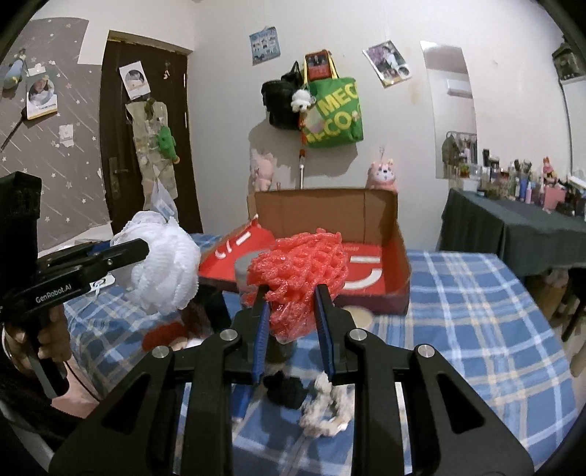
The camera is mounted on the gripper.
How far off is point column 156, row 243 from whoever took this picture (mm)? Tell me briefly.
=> The estimated depth of point column 156, row 243 from the camera is 169 millimeters.
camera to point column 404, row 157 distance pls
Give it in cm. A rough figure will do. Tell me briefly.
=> Along the camera's viewing axis, point column 404, row 157 is 114 centimeters out.
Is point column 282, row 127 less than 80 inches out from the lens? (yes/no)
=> Yes.
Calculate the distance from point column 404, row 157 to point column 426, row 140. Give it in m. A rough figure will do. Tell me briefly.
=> The distance separating point column 404, row 157 and point column 426, row 140 is roughly 0.18 meters.
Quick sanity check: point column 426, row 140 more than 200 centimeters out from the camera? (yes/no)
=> No.
